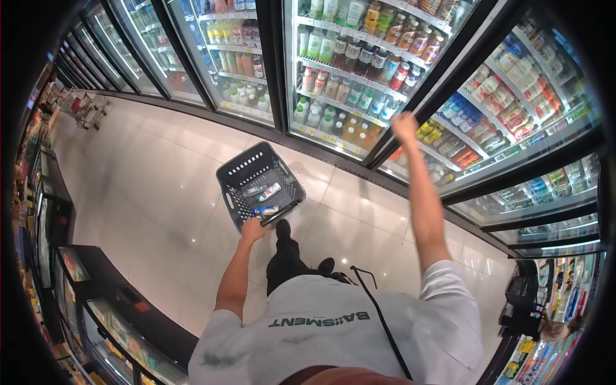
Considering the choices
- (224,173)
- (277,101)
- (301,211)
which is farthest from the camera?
(301,211)

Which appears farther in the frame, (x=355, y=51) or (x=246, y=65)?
(x=246, y=65)

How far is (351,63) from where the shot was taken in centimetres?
97.6

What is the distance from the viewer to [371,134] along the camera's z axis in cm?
134.8

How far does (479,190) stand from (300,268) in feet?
4.708

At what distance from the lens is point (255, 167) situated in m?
1.368

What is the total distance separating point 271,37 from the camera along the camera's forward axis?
56.2 centimetres

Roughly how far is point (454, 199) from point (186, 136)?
2.554 metres

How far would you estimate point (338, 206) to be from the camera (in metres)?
1.572

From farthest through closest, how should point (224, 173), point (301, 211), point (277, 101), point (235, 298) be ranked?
1. point (301, 211)
2. point (224, 173)
3. point (277, 101)
4. point (235, 298)

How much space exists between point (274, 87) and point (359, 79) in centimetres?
44.1

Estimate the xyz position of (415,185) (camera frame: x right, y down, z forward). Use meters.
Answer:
(0.255, -0.034, 0.442)

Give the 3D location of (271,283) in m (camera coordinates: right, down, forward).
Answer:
(-0.156, 0.313, 0.683)

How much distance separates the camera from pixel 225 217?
1.438m

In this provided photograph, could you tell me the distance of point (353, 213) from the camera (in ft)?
5.042

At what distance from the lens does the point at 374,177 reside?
159.4 cm

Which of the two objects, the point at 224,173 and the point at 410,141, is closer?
the point at 410,141

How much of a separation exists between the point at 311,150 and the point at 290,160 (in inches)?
8.57

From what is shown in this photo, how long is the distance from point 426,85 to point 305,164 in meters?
1.251

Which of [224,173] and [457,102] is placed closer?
[457,102]

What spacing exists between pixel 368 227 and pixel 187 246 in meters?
1.862

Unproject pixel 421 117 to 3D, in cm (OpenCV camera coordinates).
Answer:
(44.5, -33.5, 66.5)

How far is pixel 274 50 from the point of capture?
61.8 cm
